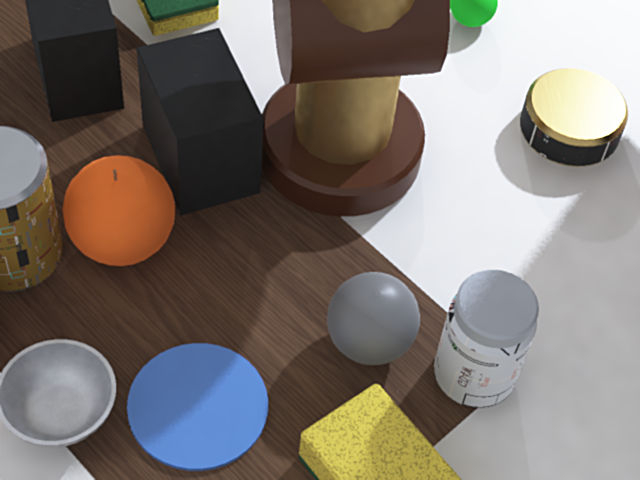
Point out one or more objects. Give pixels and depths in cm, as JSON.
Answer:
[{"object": "can", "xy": [573, 117], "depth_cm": 101.8}, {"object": "box", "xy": [200, 120], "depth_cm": 91.5}]

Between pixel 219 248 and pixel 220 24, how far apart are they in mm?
240

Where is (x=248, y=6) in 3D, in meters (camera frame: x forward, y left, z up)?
(1.117, 0.064, 0.208)

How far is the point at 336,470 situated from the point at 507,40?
18.33 inches

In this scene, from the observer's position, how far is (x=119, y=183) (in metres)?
0.90

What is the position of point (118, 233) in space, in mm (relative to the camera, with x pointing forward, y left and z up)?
(895, 144, 5)

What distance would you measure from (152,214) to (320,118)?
0.480ft

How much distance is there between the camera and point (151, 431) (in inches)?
34.15

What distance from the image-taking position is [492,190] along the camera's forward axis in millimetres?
1014

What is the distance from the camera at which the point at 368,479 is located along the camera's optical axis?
2.694ft

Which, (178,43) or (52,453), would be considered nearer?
(52,453)

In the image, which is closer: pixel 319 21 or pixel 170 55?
pixel 319 21

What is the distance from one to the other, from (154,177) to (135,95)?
15.6 cm

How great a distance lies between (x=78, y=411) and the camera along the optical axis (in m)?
0.87

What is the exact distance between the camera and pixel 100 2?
3.204 feet

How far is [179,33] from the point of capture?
1.09m

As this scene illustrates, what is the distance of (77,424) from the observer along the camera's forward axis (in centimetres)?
86.7

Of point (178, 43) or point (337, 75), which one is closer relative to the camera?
point (337, 75)
